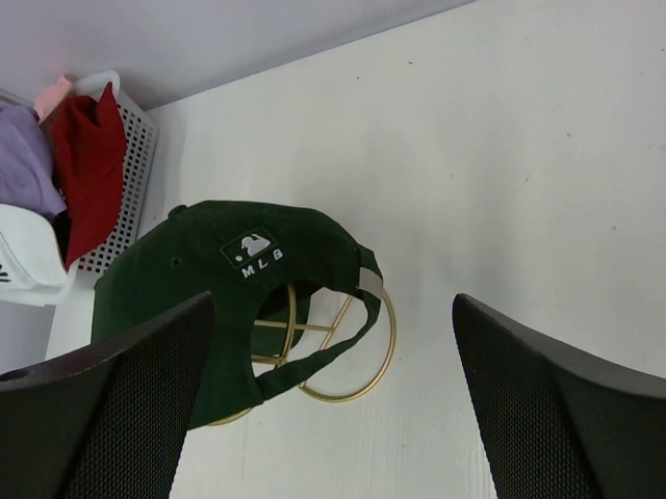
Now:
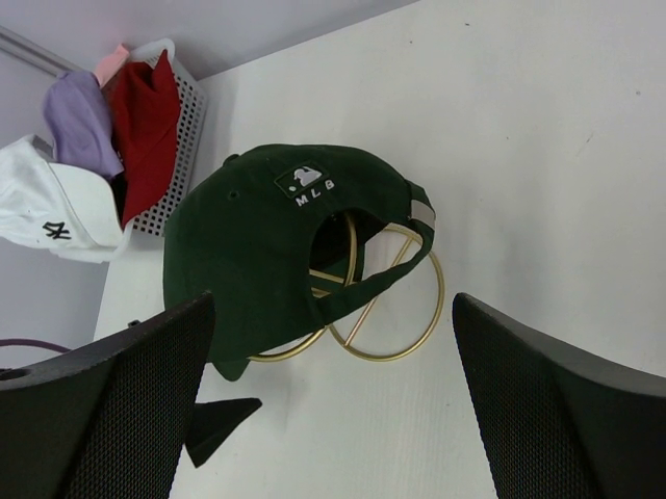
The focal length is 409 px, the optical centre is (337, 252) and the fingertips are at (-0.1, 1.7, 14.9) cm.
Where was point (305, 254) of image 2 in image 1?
[248, 328]
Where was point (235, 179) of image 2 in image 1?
[179, 244]
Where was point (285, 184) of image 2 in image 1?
[232, 253]
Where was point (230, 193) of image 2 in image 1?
[172, 260]
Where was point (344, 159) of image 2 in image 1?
[294, 225]
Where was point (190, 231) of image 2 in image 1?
[126, 298]
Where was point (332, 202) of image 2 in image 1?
[279, 273]
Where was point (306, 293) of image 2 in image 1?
[246, 369]
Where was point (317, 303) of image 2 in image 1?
[257, 380]
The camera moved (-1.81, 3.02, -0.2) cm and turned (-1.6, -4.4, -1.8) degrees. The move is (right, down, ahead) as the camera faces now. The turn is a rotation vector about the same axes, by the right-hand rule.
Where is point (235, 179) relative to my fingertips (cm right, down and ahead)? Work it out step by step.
Match in image 1: (179, 244)
Lens distortion: small
Corrected for the turn = (179, 244) rotated by (1.6, 4.4, 1.8) degrees = (214, 229)
Parallax in y = 229 - 179 = 50 px
Pixels from centre = 229 - 252 = -23 px
Depth = (focal length * move down - pixels from centre * move ahead) / parallax = (409 * 3.02 - (-23) * (-0.2)) / 50 = (1235.18 - 4.6) / 50 = 1230.58 / 50 = 24.6 cm
Right of the camera = (x - centre x) * depth / focal length = (235 - 337) * 24.6 / 409 = -6.1 cm
Down from the camera = (y - centre y) * depth / focal length = (179 - 252) * 24.6 / 409 = -4.4 cm
From the fingertips = (right, down, depth) - fingertips = (-6.1, -4.4, 24.6) - (-0.1, 1.7, 14.9) = (-6.0, -6.1, 9.7) cm
Between the fingers? no
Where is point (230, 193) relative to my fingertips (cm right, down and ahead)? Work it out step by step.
Match in image 1: (172, 260)
Lens distortion: small
Corrected for the turn = (172, 260) rotated by (1.6, 4.4, 1.8) degrees = (207, 244)
Parallax in y = 244 - 193 = 51 px
Pixels from centre = 244 - 252 = -8 px
Depth = (focal length * move down - pixels from centre * move ahead) / parallax = (409 * 3.02 - (-8) * (-0.2)) / 51 = (1235.18 - 1.6) / 51 = 1233.58 / 51 = 24.2 cm
Right of the camera = (x - centre x) * depth / focal length = (230 - 337) * 24.2 / 409 = -6.3 cm
Down from the camera = (y - centre y) * depth / focal length = (193 - 252) * 24.2 / 409 = -3.5 cm
From the fingertips = (right, down, depth) - fingertips = (-6.3, -3.5, 24.2) - (-0.1, 1.7, 14.9) = (-6.2, -5.2, 9.3) cm
Between the fingers? no
